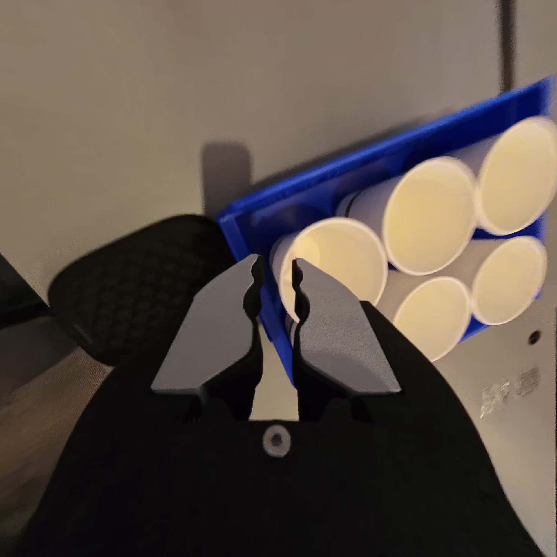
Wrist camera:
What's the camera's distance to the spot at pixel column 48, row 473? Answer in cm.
99.4cm
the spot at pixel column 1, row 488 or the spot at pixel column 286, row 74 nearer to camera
the spot at pixel column 286, row 74
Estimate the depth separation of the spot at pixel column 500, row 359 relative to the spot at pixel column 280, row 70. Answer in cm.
27.1cm
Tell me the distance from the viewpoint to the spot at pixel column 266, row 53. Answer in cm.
22.2cm
